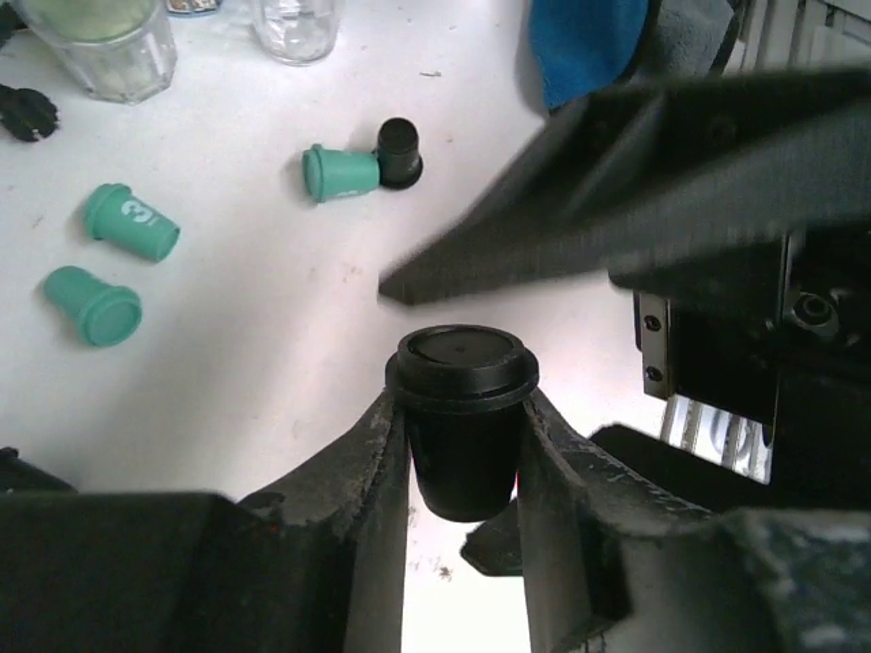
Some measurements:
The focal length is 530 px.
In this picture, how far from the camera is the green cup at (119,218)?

0.294 meters.

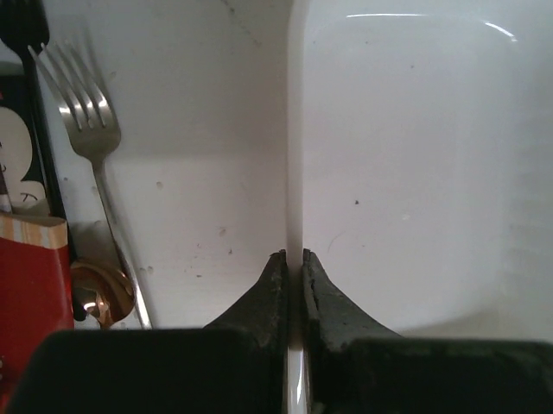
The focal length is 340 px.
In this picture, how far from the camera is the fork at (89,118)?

0.178 meters.

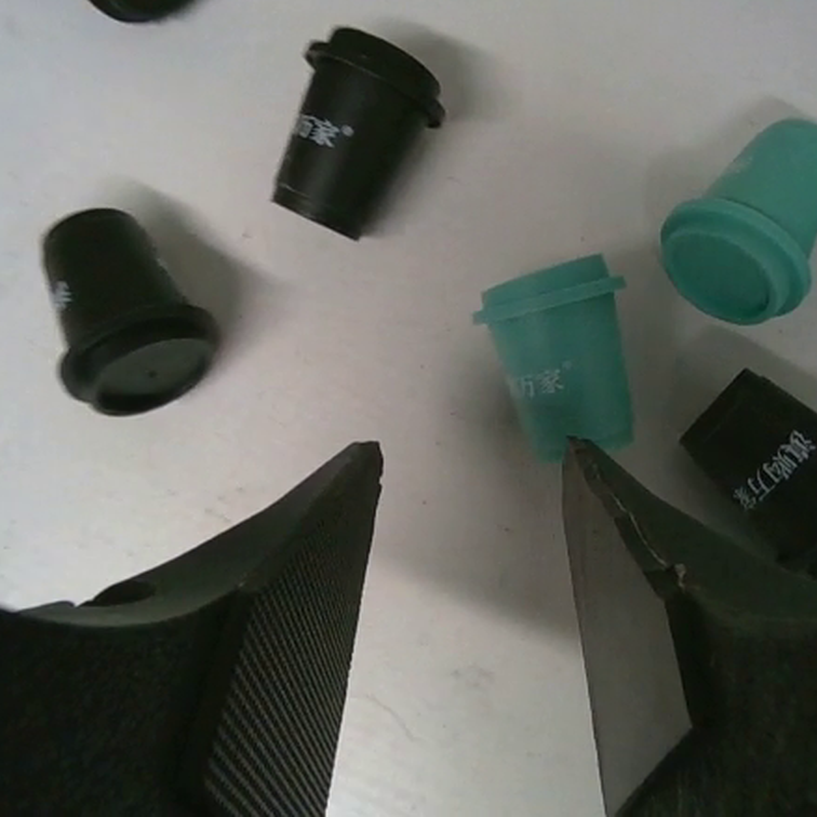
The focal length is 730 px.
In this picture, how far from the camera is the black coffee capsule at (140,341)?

0.159 meters.

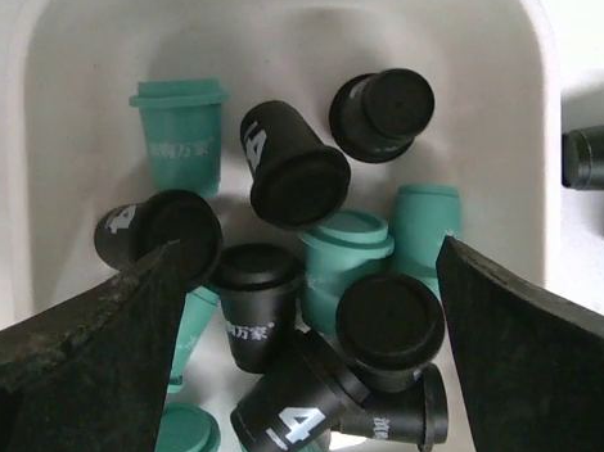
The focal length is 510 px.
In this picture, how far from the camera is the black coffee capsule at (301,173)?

0.160 meters.

